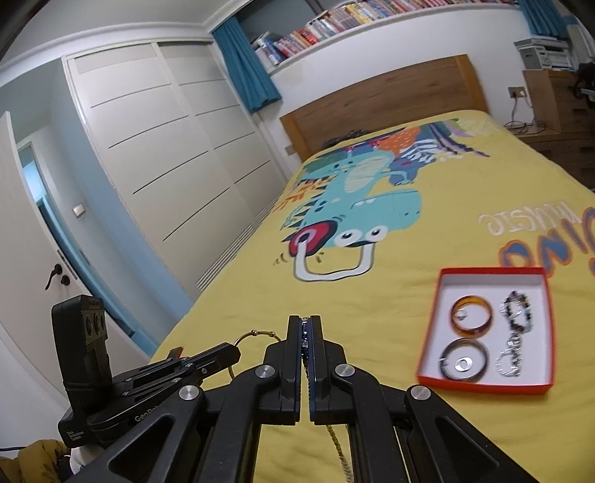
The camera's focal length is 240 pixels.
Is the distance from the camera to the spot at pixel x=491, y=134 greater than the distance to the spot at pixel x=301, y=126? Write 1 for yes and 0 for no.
0
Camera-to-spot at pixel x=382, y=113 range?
5.0 feet
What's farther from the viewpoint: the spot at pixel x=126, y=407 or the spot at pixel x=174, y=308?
The spot at pixel x=174, y=308
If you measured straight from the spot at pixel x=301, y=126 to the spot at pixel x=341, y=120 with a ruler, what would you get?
1.1 feet
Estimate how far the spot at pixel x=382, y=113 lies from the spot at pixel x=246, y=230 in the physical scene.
4.2 feet
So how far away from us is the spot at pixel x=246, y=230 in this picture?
5.4 feet
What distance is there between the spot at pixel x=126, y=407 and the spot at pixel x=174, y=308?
4.9 feet
